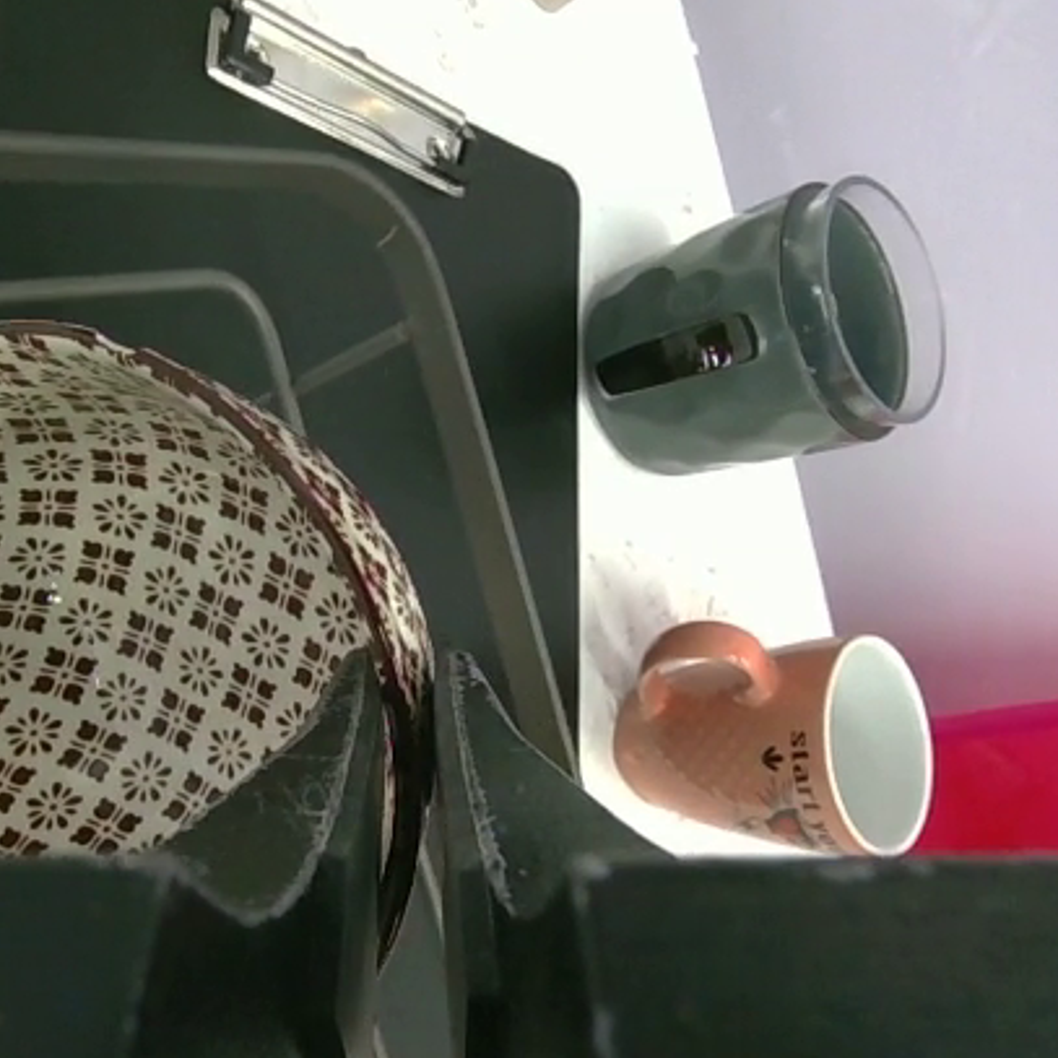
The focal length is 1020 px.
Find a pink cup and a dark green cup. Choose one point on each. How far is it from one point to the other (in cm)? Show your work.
Pink cup: at (778, 742), depth ≈ 30.3 cm
Dark green cup: at (765, 326), depth ≈ 31.8 cm
Offset in the image plane ≈ 12.7 cm
Depth offset = 31.8 − 30.3 = 1.5 cm
Total distance = √(offset in the image plane² + depth offset²) = √(12.7² + 1.5²) = 12.8 cm
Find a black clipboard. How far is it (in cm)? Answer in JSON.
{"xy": [245, 206], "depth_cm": 29.1}
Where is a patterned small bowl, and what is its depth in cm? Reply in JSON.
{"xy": [63, 599], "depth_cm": 18.4}
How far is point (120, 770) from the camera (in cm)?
18.2
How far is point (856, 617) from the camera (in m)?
0.52
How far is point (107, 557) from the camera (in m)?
0.18
